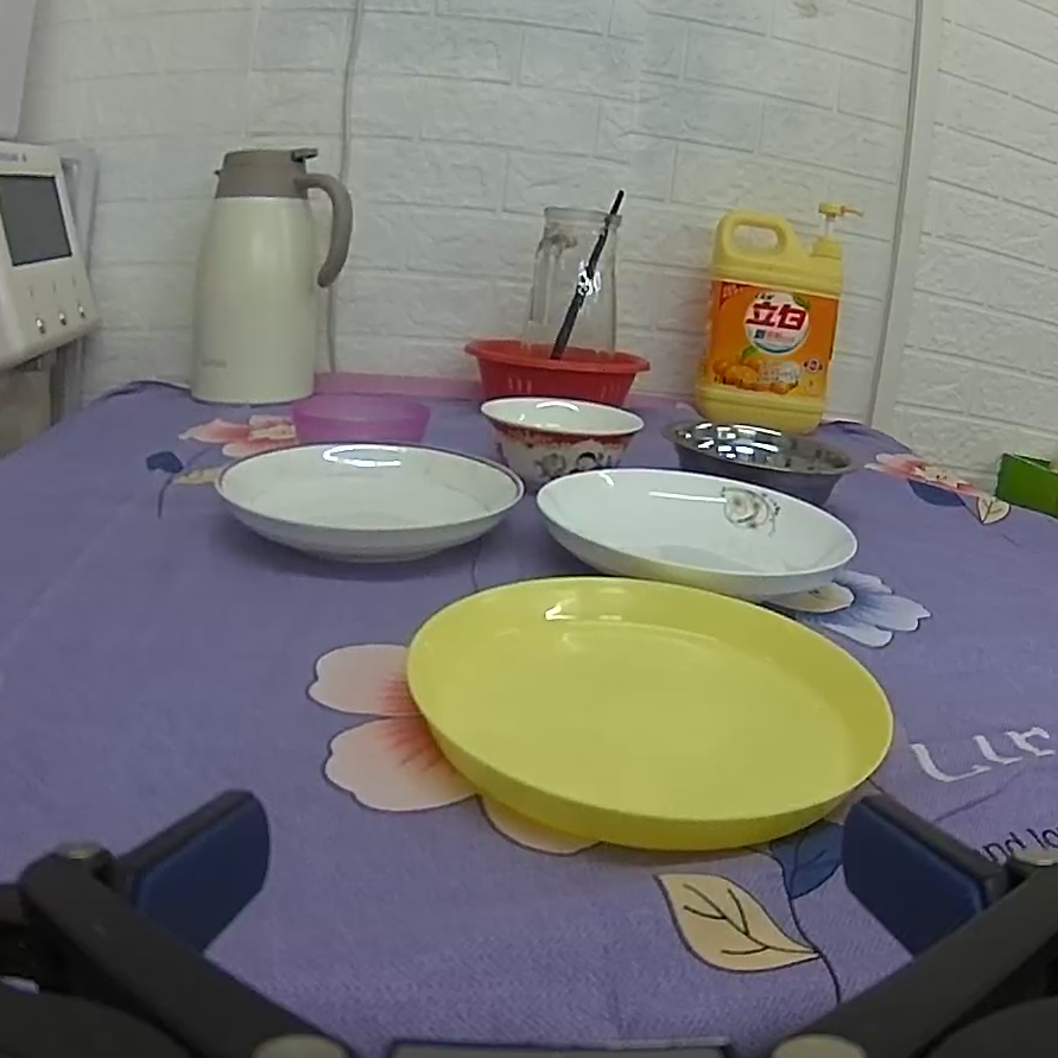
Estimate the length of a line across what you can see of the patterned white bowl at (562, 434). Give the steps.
Physical size ~ 9.3 cm
Opposite edges: (494, 441), (632, 441)
Apparent size = 632 - 494 = 138 px
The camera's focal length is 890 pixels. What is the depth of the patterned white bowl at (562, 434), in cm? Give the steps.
Distance from the camera = focal length * physical size / apparent size = 890 * 9.3 / 138 = 60.0 cm
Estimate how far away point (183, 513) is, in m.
0.497
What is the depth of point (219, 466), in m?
0.604
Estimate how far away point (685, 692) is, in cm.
35.4
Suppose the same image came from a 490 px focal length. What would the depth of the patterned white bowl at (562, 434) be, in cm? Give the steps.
Distance from the camera = focal length * physical size / apparent size = 490 * 9.3 / 138 = 33.0 cm
